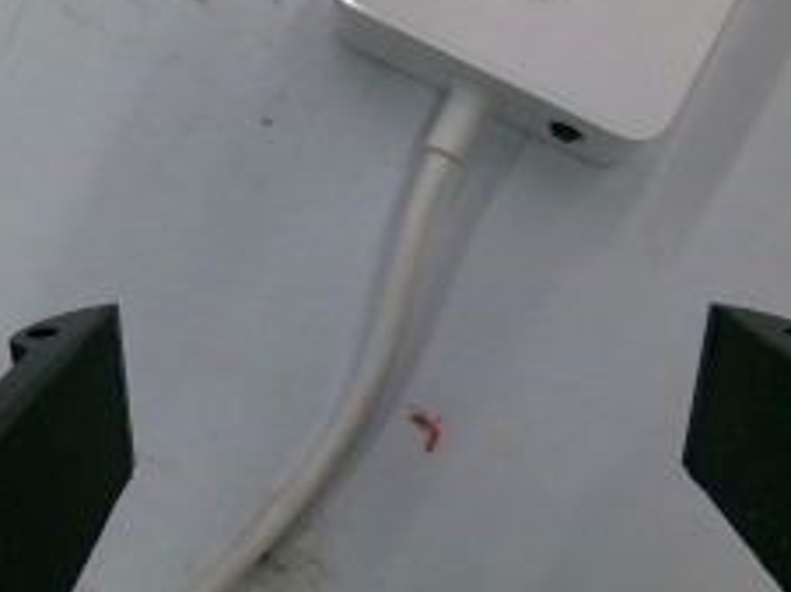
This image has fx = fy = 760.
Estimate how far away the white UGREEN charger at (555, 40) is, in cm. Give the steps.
Actual span ≈ 8.5 cm
Endpoints: (348, 40), (715, 40)
Apparent span = 715 - 348 = 367 px
Distance = focal length × actual span / apparent span = 760 × 8.5 / 367 = 17.6 cm
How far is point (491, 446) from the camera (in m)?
0.205
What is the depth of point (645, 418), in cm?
20.1
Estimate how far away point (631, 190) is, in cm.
19.8
